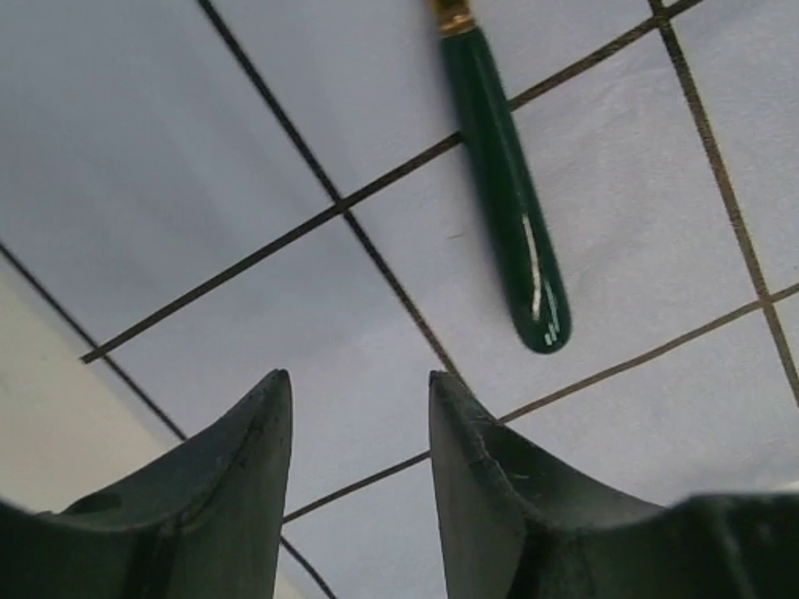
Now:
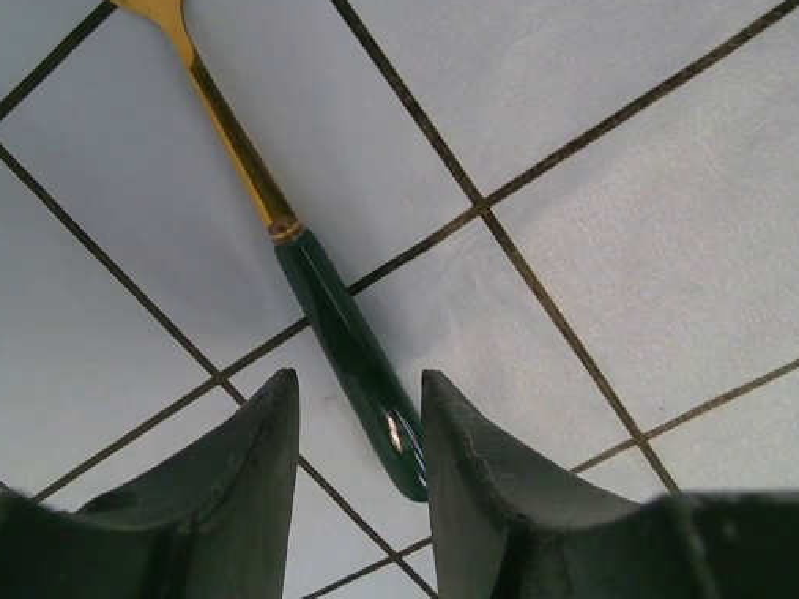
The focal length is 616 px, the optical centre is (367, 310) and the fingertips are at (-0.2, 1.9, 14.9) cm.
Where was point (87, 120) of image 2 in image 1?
out of view
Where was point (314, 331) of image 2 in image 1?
[466, 151]
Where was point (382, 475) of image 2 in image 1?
[502, 327]
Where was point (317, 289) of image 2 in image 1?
[478, 100]
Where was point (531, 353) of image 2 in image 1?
[677, 196]
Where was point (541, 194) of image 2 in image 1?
[727, 6]
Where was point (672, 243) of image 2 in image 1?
out of view
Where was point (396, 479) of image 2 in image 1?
[521, 330]
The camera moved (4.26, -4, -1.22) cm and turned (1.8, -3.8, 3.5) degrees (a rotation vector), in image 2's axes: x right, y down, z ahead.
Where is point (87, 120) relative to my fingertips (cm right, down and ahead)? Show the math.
Match in image 1: out of view, so can't triangulate
Estimated depth ≈ 13.8 cm
Right of the camera = (x - centre x) * depth / focal length = (87 - 367) * 13.8 / 616 = -6.3 cm
Down from the camera = (y - centre y) * depth / focal length = (120 - 310) * 13.8 / 616 = -4.3 cm
From the fingertips = (right, down, depth) - fingertips = (-6.3, -4.3, 13.8) - (-0.2, 1.9, 14.9) = (-6.1, -6.2, -1.1) cm
Between the fingers? no
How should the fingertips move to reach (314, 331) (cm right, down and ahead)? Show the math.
Match in image 1: (466, 151)
Lens distortion: small
Corrected for the turn = (466, 151) rotated by (-1.8, 3.8, -3.5) degrees = (498, 163)
Disparity in x = 498 - 314 = 184 px
Pixels from centre = 498 - 367 = 131 px
Depth = (focal length * move right - pixels from centre * move ahead) / disparity = (616 * 4.26 - 131 * (-1.22)) / 184 = (2624.16 - (-159.82)) / 184 = 2783.98 / 184 = 15.1 cm
Right of the camera = (x - centre x) * depth / focal length = (314 - 367) * 15.1 / 616 = -1.3 cm
Down from the camera = (y - centre y) * depth / focal length = (331 - 310) * 15.1 / 616 = 0.5 cm
From the fingertips = (right, down, depth) - fingertips = (-1.3, 0.5, 15.1) - (-0.2, 1.9, 14.9) = (-1.1, -1.4, 0.2) cm
Between the fingers? maybe
